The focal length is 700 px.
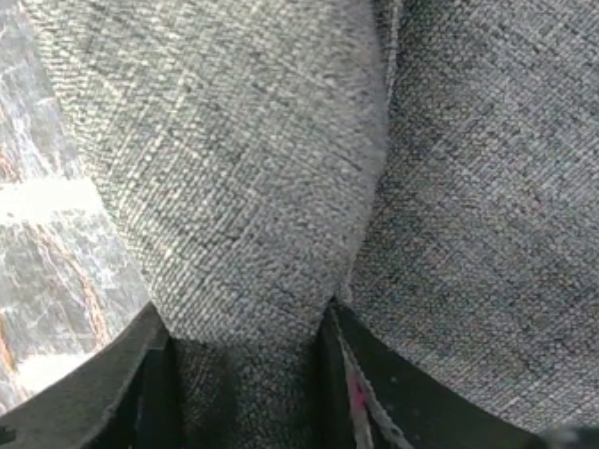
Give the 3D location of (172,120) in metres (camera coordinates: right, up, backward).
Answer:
(-0.018, 0.015, -0.099)

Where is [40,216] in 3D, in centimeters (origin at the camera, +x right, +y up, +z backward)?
(-7.0, 0.2, -18.4)

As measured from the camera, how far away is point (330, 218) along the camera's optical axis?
0.107 m

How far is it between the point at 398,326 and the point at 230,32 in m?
0.080

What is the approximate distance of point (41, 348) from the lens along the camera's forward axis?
204mm

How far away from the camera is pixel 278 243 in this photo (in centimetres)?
10.5

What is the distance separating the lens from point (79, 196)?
0.176 metres

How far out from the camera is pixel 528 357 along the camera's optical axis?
0.141m

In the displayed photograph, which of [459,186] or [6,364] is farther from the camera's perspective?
[6,364]

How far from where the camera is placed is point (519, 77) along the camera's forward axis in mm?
122

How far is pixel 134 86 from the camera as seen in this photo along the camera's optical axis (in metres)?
0.099

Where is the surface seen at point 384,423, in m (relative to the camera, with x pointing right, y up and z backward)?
(0.010, -0.023, -0.081)

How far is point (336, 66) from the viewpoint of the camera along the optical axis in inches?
3.88

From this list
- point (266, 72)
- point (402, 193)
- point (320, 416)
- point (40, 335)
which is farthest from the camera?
point (40, 335)

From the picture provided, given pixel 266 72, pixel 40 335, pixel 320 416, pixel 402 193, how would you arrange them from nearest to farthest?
pixel 266 72 < pixel 320 416 < pixel 402 193 < pixel 40 335

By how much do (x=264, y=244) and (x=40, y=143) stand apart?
96mm

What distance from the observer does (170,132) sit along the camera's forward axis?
0.329 feet

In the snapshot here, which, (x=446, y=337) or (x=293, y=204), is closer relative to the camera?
(x=293, y=204)

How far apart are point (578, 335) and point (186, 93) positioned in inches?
3.43

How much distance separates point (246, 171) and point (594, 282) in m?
0.070

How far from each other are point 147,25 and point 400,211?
0.215 feet

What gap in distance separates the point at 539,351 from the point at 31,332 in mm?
142
